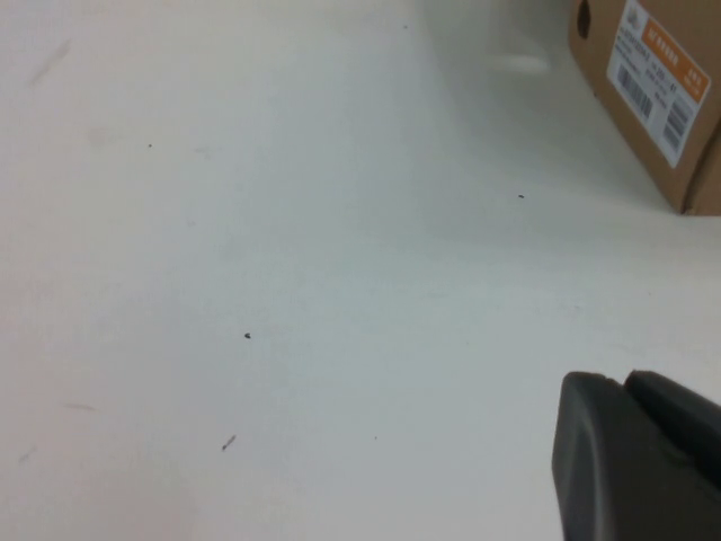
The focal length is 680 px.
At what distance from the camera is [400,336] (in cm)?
28.3

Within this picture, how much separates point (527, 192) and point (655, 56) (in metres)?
0.101

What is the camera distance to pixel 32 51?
1.501ft

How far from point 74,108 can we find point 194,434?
251 mm

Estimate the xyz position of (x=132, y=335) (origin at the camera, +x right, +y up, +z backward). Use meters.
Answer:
(-0.090, -0.020, -0.276)

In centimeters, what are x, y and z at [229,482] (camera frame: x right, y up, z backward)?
(-4.2, -6.6, -22.9)

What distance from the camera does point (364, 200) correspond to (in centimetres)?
35.3

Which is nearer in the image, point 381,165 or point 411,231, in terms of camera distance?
point 411,231

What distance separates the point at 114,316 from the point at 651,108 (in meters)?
0.295

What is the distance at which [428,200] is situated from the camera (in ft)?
1.168

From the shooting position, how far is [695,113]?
0.332 m

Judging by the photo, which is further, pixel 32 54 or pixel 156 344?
pixel 32 54

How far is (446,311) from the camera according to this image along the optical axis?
0.295m

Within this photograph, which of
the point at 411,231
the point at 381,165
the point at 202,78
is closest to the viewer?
the point at 411,231

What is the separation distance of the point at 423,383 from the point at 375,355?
0.023m

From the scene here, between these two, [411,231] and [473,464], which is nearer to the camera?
[473,464]

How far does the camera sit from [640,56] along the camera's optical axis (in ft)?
1.267

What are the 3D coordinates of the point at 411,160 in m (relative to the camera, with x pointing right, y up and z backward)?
(0.031, 0.070, -0.384)

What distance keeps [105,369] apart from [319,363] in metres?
0.081

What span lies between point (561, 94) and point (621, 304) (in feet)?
0.652

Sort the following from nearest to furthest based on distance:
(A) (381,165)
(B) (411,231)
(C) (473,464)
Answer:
(C) (473,464), (B) (411,231), (A) (381,165)

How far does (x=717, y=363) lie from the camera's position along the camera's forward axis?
0.281 m

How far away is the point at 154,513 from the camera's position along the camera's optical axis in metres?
0.220
